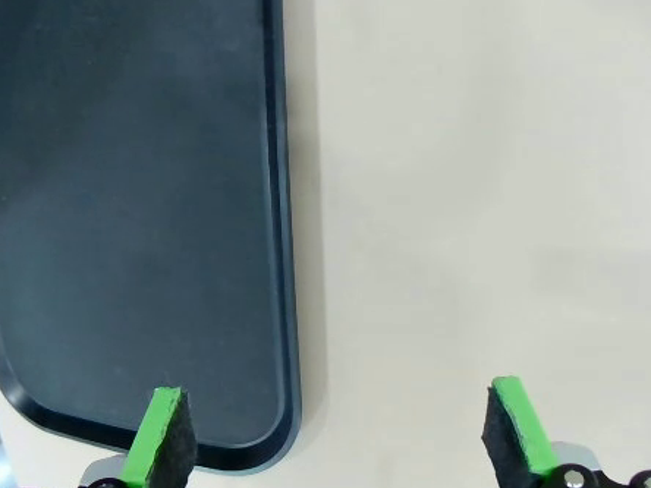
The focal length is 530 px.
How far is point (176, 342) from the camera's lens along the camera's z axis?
31.6cm

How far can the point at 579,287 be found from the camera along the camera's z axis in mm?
251

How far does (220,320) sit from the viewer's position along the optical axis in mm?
304

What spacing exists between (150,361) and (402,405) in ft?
0.531

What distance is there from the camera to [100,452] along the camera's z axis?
364 millimetres

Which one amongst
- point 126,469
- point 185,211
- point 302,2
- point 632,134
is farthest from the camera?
point 185,211

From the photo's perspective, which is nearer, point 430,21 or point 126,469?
point 126,469

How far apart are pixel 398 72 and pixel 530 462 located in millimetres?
203

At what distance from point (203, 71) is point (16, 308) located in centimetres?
23.1

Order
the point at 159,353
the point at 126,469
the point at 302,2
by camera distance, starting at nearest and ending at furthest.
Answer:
the point at 126,469, the point at 302,2, the point at 159,353

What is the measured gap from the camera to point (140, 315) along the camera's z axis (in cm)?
31.9

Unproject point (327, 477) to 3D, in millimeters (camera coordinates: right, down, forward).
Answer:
(1, 148, 314)

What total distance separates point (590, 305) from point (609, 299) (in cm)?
1.1

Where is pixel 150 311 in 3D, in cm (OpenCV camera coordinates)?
(-10.9, 4.2, 31.7)

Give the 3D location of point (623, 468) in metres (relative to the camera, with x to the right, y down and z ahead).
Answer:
(0.179, 0.135, 0.264)

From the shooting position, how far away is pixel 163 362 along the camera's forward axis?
12.70 inches

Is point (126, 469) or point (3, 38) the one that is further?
point (3, 38)

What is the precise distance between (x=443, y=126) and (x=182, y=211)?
15.1cm

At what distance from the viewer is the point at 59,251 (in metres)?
0.327

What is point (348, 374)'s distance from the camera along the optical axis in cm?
29.4

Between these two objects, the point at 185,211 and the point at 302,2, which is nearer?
the point at 302,2

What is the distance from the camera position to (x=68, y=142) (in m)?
0.307

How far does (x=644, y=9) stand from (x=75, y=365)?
0.416m
